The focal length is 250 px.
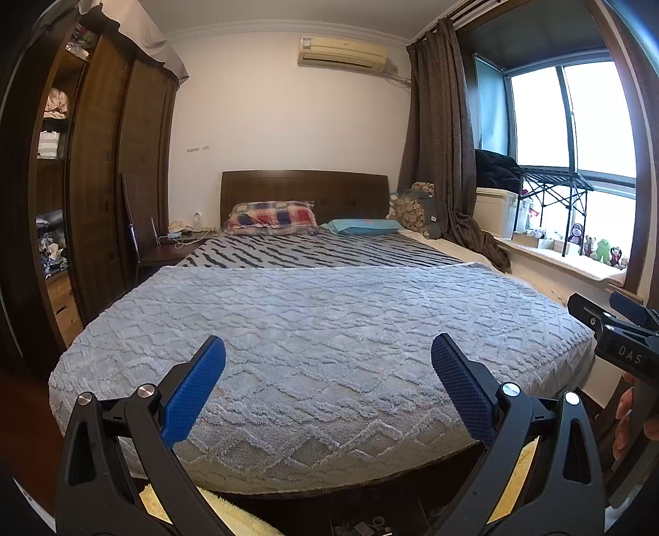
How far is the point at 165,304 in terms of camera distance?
586 mm

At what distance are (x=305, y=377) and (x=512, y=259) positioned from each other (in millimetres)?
1392

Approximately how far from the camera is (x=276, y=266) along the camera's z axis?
107.7 centimetres

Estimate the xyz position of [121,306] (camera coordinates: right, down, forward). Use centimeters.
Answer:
(-57.0, 11.1, 51.3)

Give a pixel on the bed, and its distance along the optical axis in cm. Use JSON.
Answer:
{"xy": [321, 330], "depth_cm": 54.5}

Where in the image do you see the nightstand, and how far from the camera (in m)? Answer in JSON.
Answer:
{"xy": [184, 239], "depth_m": 1.694}

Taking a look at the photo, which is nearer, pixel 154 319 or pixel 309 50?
pixel 154 319

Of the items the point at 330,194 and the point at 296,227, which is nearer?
the point at 296,227

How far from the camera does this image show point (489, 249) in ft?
4.31

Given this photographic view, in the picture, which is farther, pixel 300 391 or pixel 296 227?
pixel 296 227

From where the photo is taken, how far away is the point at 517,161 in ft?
5.59

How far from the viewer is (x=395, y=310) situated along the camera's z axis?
0.64 metres

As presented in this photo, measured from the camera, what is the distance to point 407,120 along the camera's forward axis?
209.8cm

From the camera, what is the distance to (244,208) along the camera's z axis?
1.74 m

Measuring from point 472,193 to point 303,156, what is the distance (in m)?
1.40

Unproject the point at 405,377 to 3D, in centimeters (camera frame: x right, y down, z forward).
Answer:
(12.6, 18.8, 38.7)

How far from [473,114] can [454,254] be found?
1.30 meters

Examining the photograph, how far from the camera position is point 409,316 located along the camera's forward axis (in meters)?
0.61

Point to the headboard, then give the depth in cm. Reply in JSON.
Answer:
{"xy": [305, 188], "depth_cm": 206.7}

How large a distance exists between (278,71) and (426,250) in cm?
197.7
